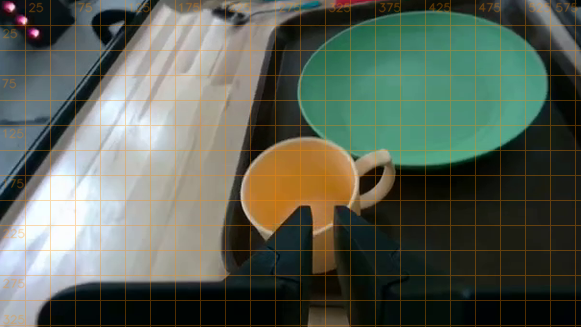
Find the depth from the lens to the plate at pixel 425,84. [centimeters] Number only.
38.3
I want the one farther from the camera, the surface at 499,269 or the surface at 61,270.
surface at 61,270
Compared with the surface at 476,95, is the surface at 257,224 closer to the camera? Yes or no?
Yes
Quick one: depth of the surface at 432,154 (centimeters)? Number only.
31.4
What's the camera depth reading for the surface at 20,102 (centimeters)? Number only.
269.4
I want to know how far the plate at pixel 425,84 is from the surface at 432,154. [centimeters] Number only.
11.5
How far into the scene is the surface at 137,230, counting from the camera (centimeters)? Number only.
35.2
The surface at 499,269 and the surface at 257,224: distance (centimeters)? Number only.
20.0
